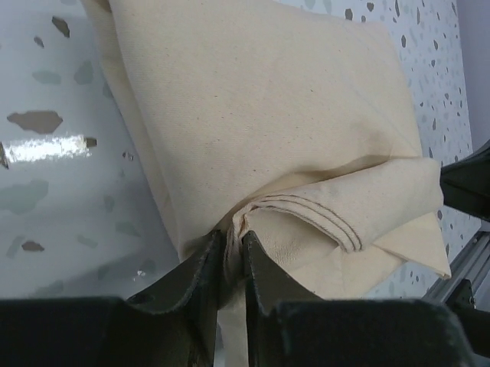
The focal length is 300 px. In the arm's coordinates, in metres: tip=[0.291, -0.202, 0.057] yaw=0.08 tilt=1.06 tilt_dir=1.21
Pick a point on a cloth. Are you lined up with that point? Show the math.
Cloth: at (268, 112)
Where the gripper would land if lowered straight down: (186, 228)
Gap right in the image ≈ 0.019 m
Gap up in the image ≈ 0.065 m
Image right, in the arm's axes = (cos(yaw), sin(yaw)) = (cos(0.08), sin(0.08)) = (0.997, 0.080)
Image up, in the arm's axes = (-sin(yaw), cos(yaw)) = (-0.080, 0.997)
Move = gap right × image right + gap up × image up = 0.019 × (0.997, 0.080) + 0.065 × (-0.080, 0.997) = (0.014, 0.066) m
Target = tip + move = (0.291, -0.202) + (0.014, 0.066) = (0.305, -0.136) m
Length of the move = √(0.014² + 0.066²) = 0.067 m
Lined up (within 0.02 m)? 0.067 ≥ 0.02, so no
